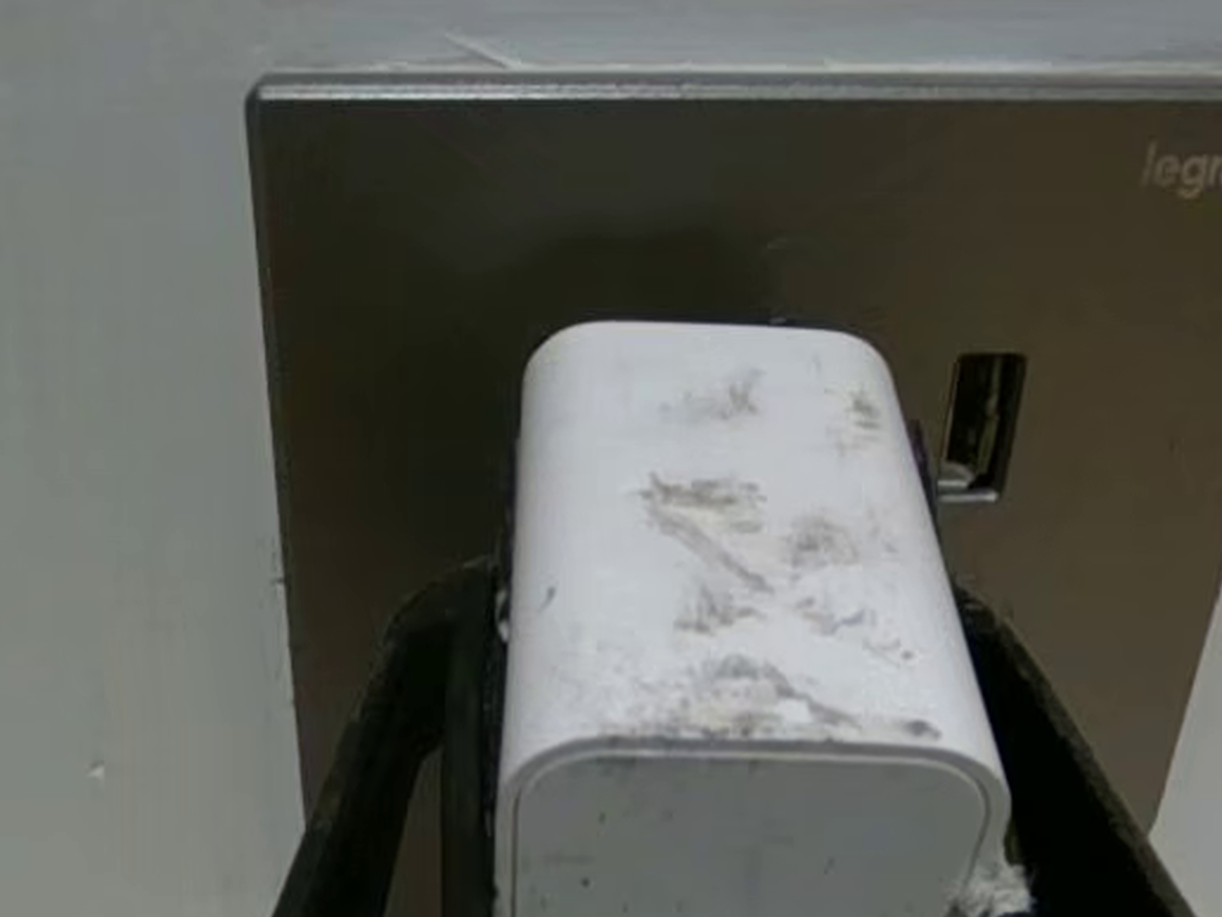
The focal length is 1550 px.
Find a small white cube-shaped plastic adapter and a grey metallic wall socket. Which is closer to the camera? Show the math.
Small white cube-shaped plastic adapter: at (754, 799), depth ≈ 8.9 cm
Grey metallic wall socket: at (1047, 231), depth ≈ 12.9 cm
Compare the depths: 8.9 < 12.9
Closer to the camera: small white cube-shaped plastic adapter
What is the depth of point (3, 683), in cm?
15.5
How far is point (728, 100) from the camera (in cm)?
12.2
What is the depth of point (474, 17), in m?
0.126
